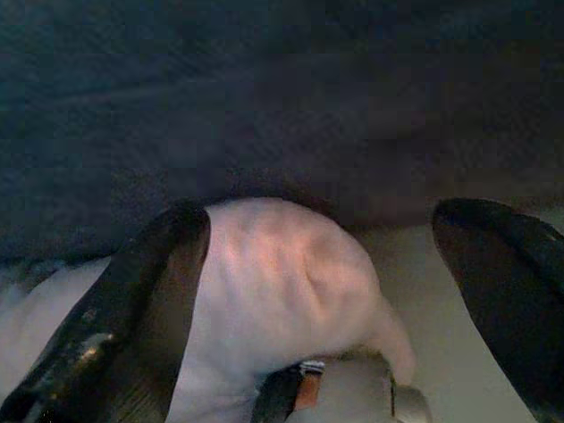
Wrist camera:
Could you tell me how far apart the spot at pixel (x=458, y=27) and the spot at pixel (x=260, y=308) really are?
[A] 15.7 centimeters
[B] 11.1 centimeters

B

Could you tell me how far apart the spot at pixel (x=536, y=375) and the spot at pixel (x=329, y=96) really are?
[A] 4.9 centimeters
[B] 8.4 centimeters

B

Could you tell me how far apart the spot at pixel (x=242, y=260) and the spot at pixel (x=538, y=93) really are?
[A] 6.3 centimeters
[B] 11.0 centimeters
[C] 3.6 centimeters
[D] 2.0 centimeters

B

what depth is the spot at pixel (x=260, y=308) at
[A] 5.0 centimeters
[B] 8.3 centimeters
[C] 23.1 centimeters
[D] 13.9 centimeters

D

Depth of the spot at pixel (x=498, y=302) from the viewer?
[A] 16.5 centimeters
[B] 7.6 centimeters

B

